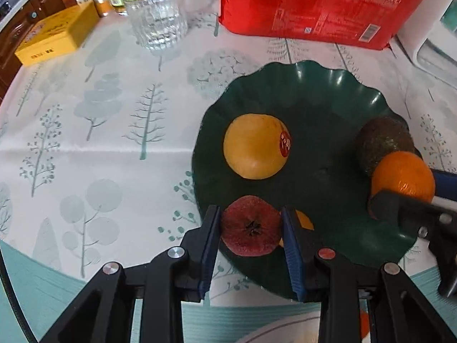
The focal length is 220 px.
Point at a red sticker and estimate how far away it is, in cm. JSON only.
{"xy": [285, 143], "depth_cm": 16.6}
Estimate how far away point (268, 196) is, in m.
0.190
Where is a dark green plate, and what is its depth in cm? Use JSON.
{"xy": [320, 92], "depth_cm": 23.0}
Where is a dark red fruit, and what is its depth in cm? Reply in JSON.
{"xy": [249, 231], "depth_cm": 10.4}
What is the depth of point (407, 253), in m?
0.180
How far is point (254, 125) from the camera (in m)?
0.163
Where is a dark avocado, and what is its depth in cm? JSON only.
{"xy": [385, 142], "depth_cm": 16.6}
